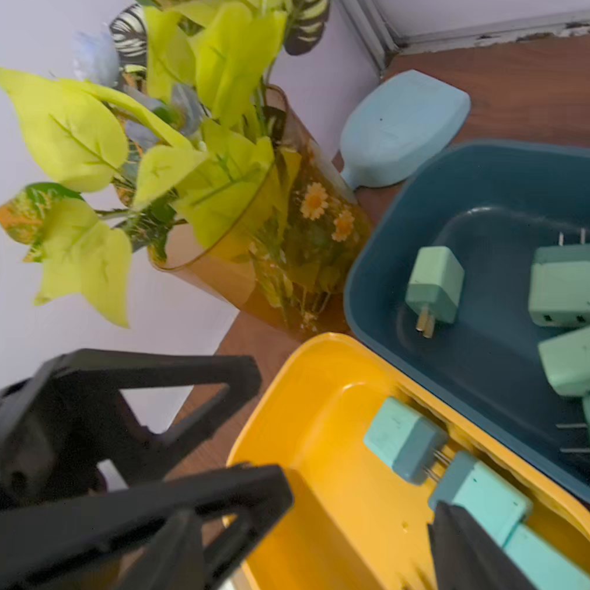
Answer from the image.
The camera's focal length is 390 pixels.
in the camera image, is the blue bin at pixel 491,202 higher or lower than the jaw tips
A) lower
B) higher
B
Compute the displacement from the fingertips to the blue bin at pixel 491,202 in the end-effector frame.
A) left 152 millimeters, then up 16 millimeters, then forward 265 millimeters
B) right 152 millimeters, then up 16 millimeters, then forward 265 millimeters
B
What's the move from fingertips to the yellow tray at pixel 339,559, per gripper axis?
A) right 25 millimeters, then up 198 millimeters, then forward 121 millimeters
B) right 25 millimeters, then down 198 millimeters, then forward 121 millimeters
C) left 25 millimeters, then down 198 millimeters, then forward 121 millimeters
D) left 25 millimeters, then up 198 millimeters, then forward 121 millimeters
B
